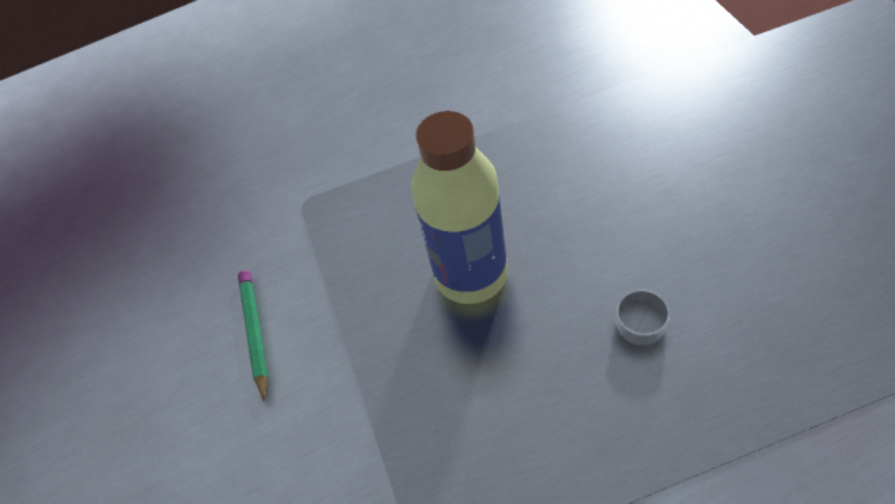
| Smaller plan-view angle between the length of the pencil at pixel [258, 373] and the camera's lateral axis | 75° |
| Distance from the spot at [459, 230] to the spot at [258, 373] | 16.0 cm |
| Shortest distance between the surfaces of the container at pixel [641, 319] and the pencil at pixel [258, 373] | 21.7 cm |
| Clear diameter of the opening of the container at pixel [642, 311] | 2.9 cm |
